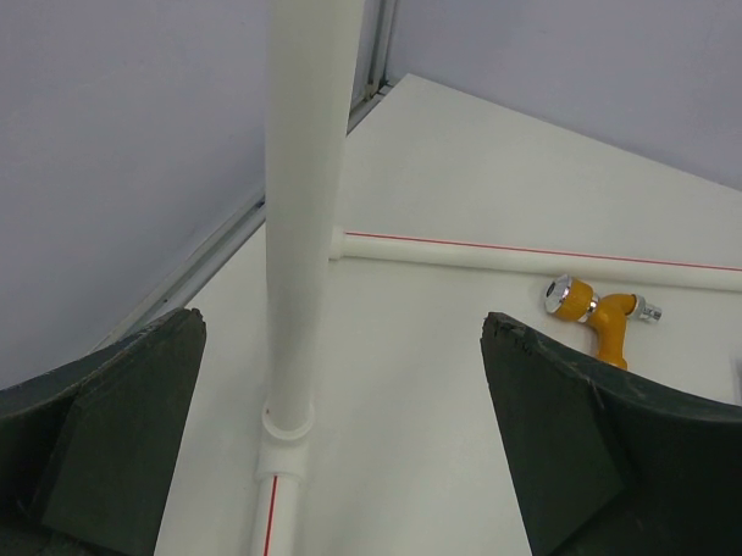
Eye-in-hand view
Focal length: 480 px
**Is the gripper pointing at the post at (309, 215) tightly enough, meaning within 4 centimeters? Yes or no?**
yes

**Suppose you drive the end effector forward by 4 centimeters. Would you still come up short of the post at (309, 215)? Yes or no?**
yes

